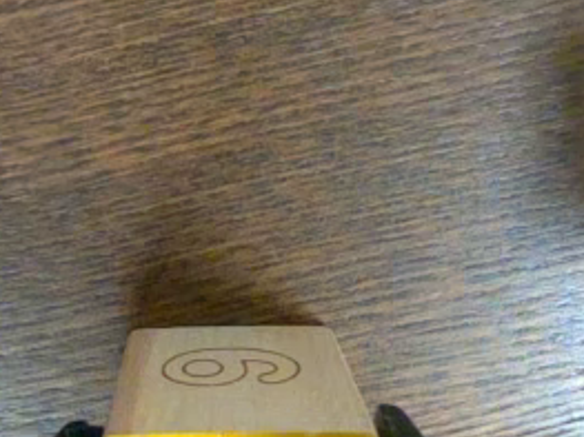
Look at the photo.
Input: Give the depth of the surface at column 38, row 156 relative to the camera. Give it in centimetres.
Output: 9.9 centimetres from the camera.
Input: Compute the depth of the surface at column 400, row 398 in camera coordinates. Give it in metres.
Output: The surface at column 400, row 398 sits about 0.114 metres away.
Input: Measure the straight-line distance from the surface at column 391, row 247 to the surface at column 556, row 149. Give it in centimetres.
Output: About 2.7 centimetres, straight-line.
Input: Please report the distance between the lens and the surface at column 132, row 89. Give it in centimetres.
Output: It's 9.9 centimetres away.
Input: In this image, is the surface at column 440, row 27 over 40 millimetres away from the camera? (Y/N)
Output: Y
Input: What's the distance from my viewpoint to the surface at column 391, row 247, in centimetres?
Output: The surface at column 391, row 247 sits about 10.8 centimetres away.
